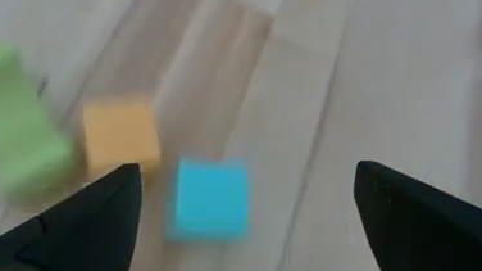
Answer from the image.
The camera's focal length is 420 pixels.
How far back from the lens is the light blue cube near (209,199)?
From the lens, the light blue cube near (209,199) is about 16.7 cm away.
How far back from the lens is the orange cube near (121,135)?
From the lens, the orange cube near (121,135) is about 16.9 cm away.
How far back from the lens is the green bar?
From the lens, the green bar is about 17.7 cm away.
In this image, is the light blue cube near (209,199) narrower than 4.6 cm? Yes or no?
Yes
